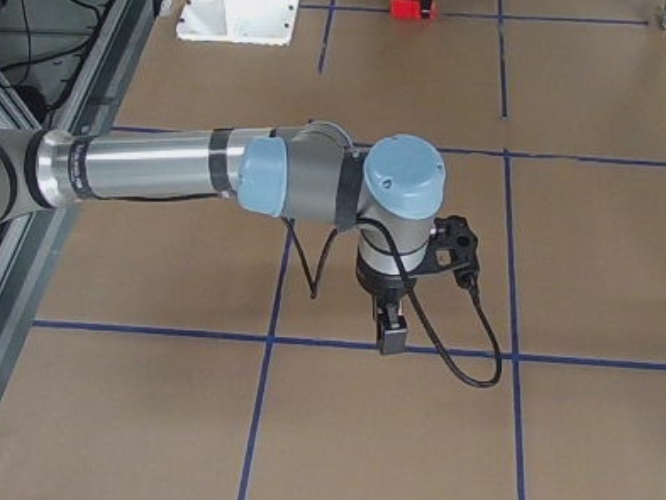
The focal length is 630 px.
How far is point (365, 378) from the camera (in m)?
0.986
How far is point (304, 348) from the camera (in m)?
1.014
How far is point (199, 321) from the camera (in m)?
1.039
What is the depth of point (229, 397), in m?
0.973
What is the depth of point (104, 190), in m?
0.729
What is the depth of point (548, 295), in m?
1.065
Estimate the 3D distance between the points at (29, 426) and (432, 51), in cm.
101.9
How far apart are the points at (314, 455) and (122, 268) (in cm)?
46.5
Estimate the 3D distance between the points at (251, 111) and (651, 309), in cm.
84.8
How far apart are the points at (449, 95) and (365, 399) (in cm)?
64.4
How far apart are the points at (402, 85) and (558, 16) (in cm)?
43.0
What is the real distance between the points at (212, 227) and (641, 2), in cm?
111.4
